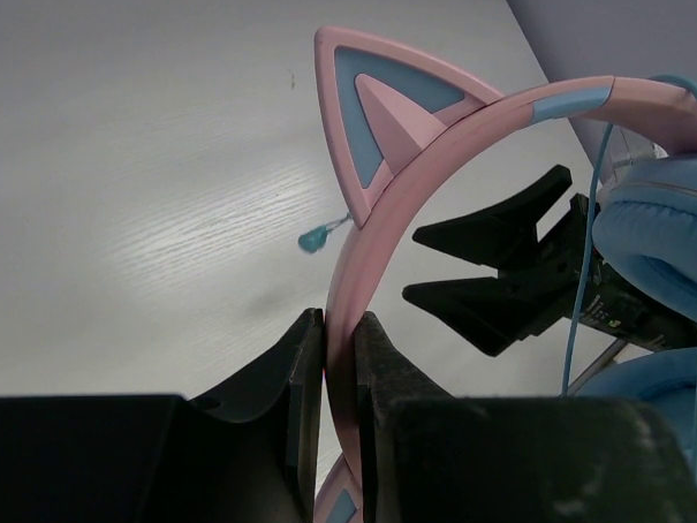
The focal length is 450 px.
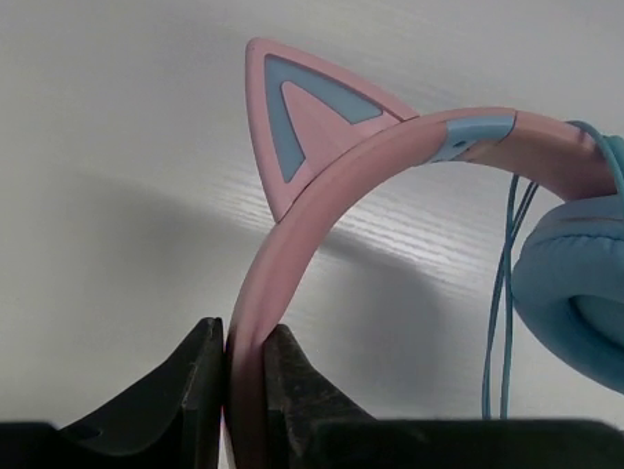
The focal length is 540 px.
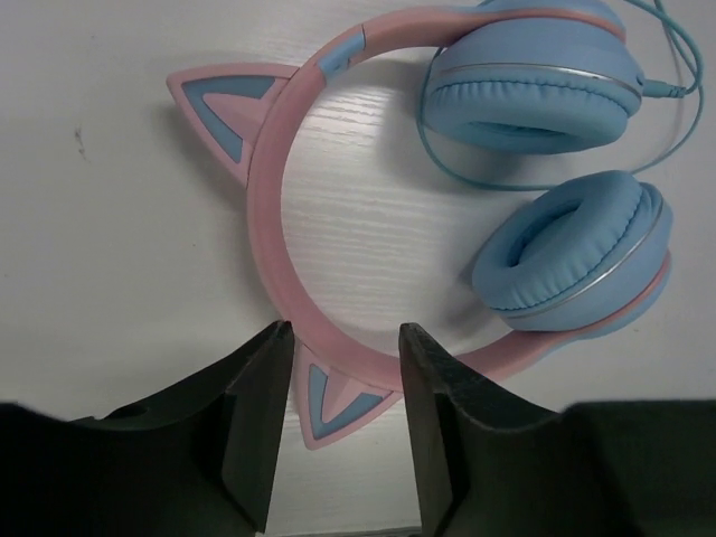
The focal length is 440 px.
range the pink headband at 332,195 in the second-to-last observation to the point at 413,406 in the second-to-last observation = 16.2 cm
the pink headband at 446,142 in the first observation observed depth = 12.0 cm
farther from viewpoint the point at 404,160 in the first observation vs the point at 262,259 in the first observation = the point at 262,259 in the first observation
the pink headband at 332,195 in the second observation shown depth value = 14.3 cm
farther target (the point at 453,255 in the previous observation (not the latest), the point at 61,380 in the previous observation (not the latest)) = the point at 453,255 in the previous observation (not the latest)
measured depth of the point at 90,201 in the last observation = 18.7 cm
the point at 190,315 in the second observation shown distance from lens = 24.3 cm
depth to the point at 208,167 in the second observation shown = 25.5 cm
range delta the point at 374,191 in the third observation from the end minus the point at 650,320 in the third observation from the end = -17.7 cm
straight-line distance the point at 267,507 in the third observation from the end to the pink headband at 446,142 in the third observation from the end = 9.5 cm
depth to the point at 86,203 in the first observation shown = 40.9 cm
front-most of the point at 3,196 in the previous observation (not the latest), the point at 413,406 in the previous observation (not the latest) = the point at 3,196 in the previous observation (not the latest)
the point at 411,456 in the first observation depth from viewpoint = 3.2 cm
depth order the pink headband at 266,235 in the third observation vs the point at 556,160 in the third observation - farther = the point at 556,160 in the third observation
